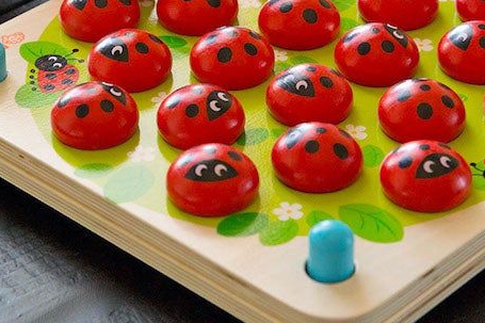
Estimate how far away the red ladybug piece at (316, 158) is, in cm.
77.6
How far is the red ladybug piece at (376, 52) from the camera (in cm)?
86.1
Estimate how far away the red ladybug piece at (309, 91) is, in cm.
82.6
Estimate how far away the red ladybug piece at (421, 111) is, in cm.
81.0
